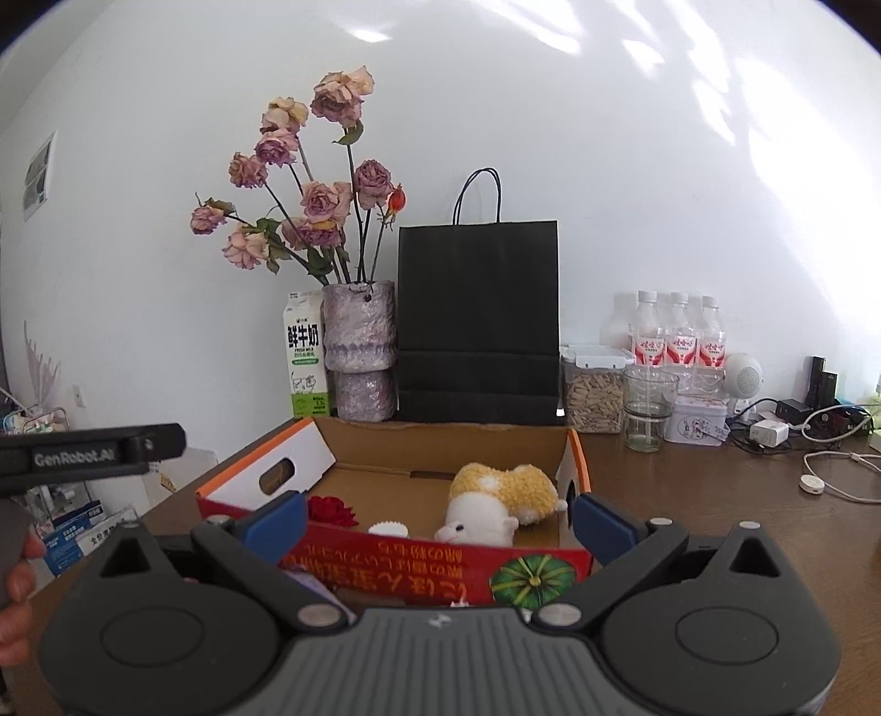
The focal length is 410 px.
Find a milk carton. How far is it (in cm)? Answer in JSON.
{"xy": [304, 334], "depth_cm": 70.1}
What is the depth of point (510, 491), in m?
0.36
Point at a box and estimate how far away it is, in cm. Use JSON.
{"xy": [695, 421], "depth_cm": 54.1}
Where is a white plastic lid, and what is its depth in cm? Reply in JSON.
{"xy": [582, 354], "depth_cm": 59.9}
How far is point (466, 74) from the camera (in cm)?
59.1
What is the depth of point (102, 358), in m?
1.02
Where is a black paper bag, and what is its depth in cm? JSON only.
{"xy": [478, 316], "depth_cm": 61.3}
